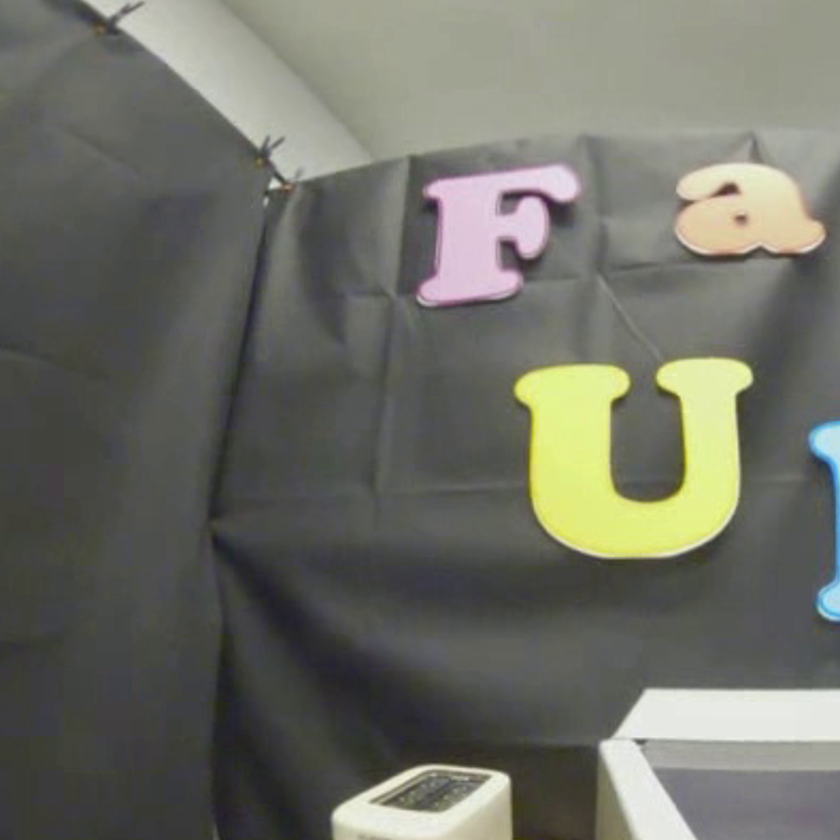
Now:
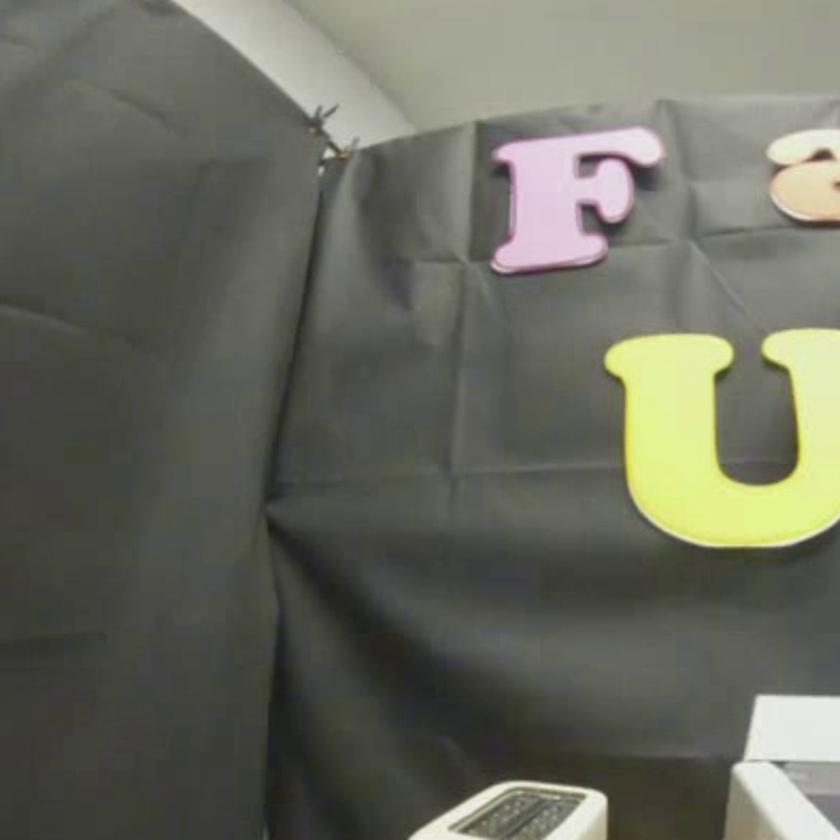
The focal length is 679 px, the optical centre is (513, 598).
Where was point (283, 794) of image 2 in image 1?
[228, 784]
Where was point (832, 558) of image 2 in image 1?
[719, 566]
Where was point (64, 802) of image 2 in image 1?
[35, 787]
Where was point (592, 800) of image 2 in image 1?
[496, 780]
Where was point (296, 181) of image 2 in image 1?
[242, 216]
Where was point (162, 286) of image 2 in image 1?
[118, 321]
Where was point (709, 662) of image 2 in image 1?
[605, 660]
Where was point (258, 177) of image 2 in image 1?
[206, 213]
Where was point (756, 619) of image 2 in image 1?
[648, 622]
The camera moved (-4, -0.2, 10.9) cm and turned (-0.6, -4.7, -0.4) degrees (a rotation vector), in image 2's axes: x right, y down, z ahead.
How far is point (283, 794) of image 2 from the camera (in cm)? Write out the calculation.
In image 1: (228, 784)
Lens distortion: too large to triangulate
Estimated depth ≈ 95.7 cm
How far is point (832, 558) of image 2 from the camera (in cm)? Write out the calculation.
In image 1: (719, 566)
Lens distortion: too large to triangulate
Estimated depth ≈ 78.2 cm
